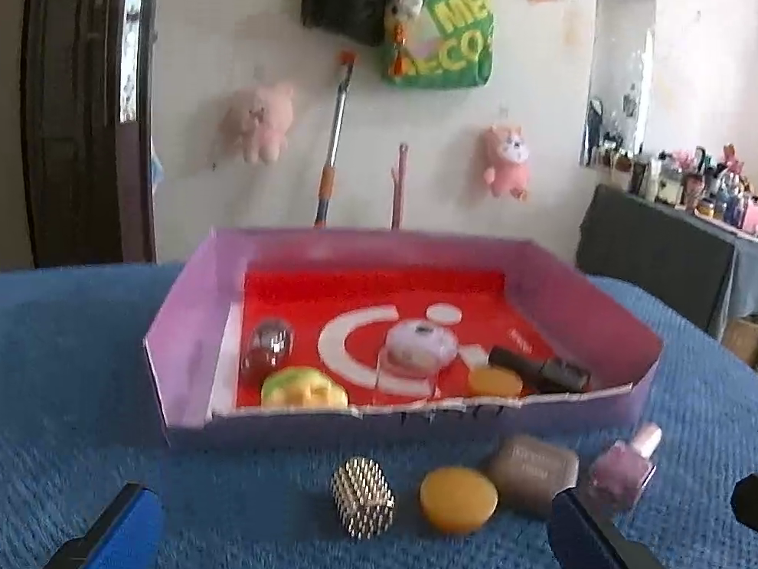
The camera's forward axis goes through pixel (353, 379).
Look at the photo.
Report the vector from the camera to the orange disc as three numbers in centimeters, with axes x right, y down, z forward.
(5.0, 6.8, 21.1)

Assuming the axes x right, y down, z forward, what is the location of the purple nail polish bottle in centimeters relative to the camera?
(15.1, 6.6, 22.4)

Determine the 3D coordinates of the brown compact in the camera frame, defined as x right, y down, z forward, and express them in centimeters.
(9.4, 6.0, 22.6)

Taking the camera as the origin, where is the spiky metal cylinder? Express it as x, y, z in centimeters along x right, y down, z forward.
(0.5, 6.4, 20.4)

